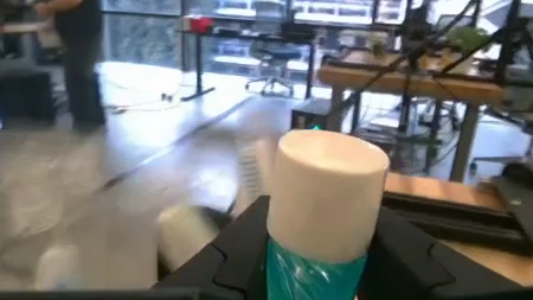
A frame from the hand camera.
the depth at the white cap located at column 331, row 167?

The camera is 71 millimeters from the white cap located at column 331, row 167.

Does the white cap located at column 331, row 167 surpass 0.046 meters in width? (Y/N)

N

